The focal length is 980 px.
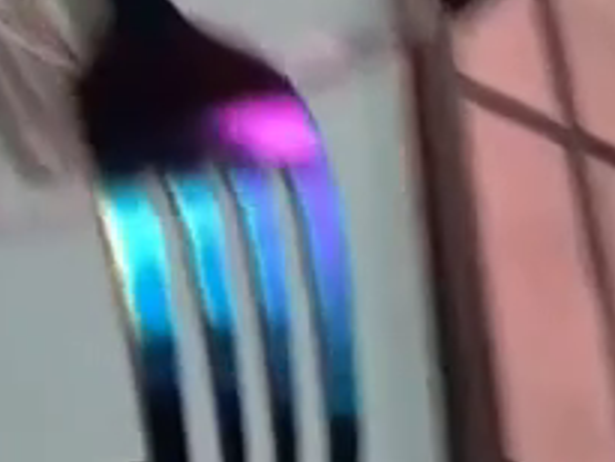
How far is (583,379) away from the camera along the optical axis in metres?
1.82

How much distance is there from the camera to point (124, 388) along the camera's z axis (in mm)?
323

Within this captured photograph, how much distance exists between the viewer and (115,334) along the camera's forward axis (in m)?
0.33

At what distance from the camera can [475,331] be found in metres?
0.42

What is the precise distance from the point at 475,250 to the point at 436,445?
0.10 metres

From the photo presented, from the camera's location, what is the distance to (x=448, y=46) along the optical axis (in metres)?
0.50

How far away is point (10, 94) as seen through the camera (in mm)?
354

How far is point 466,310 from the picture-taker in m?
0.42

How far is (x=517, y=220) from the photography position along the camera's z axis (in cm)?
193.3

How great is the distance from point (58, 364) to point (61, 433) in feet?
0.08

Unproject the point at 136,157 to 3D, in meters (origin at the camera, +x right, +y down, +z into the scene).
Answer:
(-0.018, -0.008, 0.104)

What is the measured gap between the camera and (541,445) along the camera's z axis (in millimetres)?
1676

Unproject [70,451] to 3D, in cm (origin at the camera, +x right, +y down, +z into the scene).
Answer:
(-7.6, 7.0, 30.1)

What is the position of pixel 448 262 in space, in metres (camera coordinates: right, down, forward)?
(0.061, 0.015, 0.433)
